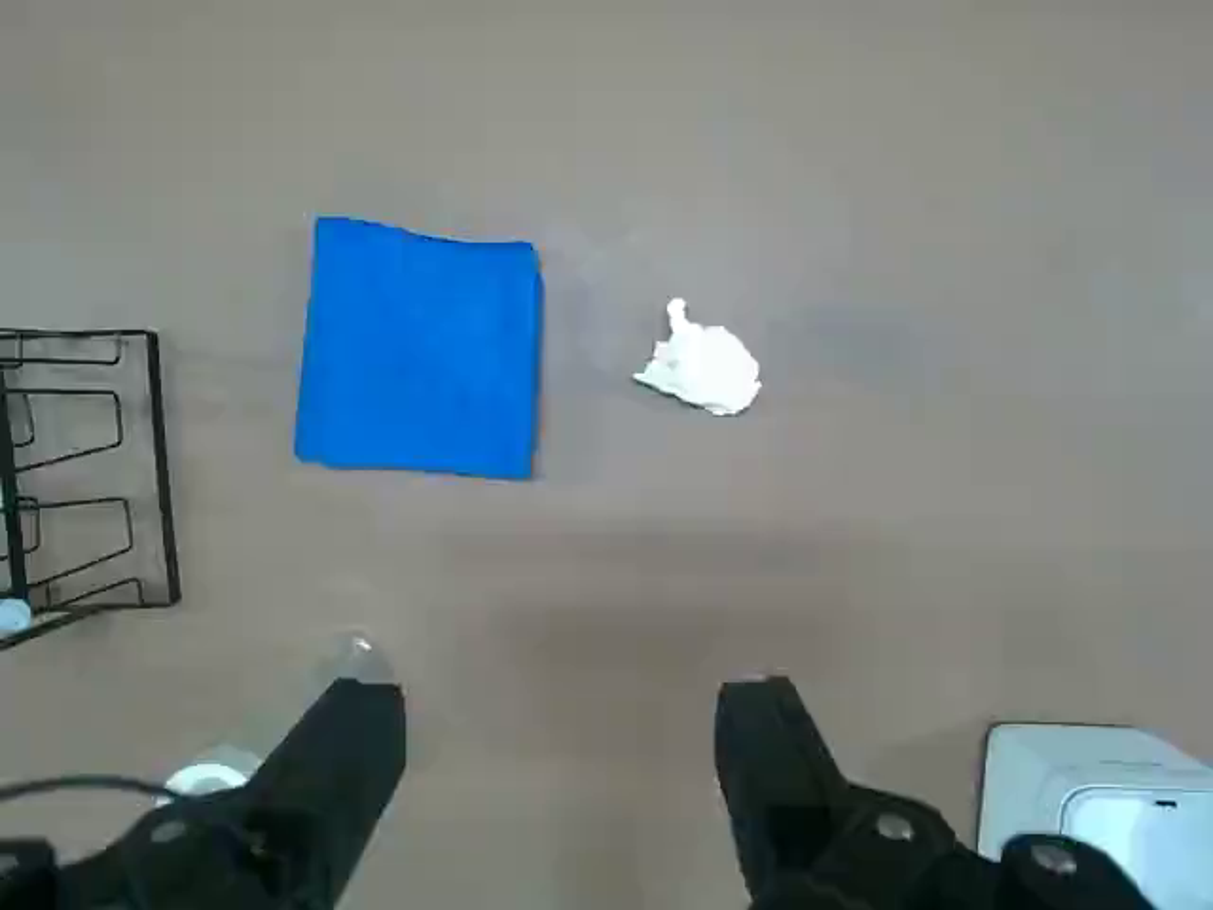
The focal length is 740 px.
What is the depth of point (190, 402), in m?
0.596
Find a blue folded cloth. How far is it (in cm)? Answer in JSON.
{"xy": [421, 344], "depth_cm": 56.3}
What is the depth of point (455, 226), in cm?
58.3
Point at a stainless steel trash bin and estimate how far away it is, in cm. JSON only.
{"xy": [1096, 787], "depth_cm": 50.4}
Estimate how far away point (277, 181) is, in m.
0.579
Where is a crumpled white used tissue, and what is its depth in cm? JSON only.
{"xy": [702, 368], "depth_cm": 57.2}
